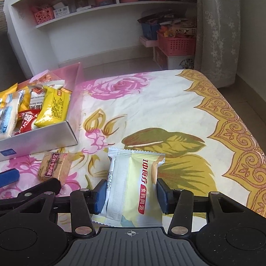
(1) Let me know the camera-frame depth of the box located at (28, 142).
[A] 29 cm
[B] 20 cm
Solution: B
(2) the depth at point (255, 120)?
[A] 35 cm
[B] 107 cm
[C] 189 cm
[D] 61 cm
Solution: D
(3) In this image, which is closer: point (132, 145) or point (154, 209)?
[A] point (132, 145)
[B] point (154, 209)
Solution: B
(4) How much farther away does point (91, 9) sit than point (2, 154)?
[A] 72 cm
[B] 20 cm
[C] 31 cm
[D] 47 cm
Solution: D
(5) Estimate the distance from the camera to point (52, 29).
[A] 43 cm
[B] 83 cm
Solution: B
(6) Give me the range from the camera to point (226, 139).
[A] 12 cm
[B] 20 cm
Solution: B
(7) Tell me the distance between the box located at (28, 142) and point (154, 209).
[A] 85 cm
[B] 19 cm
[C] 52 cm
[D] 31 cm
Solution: B
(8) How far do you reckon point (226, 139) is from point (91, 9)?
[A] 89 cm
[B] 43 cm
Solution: A
